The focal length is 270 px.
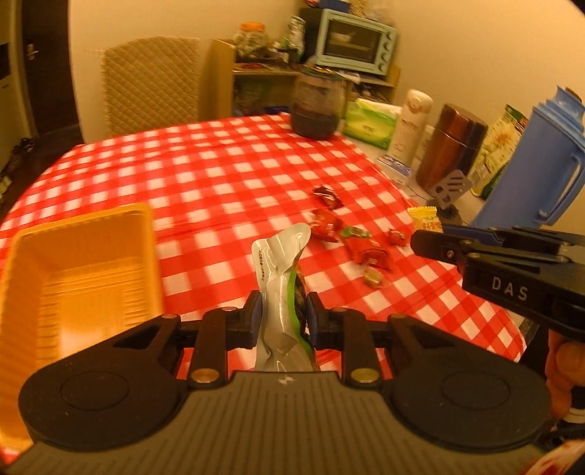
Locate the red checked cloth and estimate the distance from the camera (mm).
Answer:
(204, 175), 468 mm

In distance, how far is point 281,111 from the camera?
4.657 feet

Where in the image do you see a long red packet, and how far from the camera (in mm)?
[365,251], 356 mm

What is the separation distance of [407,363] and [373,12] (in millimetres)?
1563

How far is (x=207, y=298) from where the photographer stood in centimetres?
29.9

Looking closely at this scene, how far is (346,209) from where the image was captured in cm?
45.0

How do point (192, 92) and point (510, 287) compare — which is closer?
point (510, 287)

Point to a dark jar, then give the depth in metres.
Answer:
[319, 109], 0.576 metres

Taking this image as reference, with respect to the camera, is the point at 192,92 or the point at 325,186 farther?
the point at 192,92

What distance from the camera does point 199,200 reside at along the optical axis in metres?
0.42

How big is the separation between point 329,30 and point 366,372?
4.467ft

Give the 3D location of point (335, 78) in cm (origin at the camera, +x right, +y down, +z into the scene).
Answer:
(11.6, -34.8, 54.6)

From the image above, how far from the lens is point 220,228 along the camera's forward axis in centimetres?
37.8

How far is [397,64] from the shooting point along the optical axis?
1.18m

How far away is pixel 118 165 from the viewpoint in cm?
46.0

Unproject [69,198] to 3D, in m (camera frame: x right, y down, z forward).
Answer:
(-0.391, -0.058, 0.379)

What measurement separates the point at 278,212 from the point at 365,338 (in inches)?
13.66

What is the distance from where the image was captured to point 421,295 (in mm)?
339

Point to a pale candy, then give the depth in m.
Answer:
[373,279], 0.337 m

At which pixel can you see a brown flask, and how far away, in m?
[449,147], 0.466 m

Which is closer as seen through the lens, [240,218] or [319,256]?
[319,256]

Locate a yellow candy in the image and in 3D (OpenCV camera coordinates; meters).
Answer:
(425, 219), at (0.111, -0.009, 0.195)

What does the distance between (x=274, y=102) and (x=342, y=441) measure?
5.251 feet
